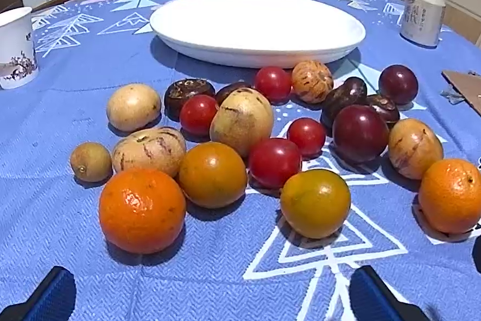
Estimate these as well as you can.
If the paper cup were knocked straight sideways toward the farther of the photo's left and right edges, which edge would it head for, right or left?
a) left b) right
b
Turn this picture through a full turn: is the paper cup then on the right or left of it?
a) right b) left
b
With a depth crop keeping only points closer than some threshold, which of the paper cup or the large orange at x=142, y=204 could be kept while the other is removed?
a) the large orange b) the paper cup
a
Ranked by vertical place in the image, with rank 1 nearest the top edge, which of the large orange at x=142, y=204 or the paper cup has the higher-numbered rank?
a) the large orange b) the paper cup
a
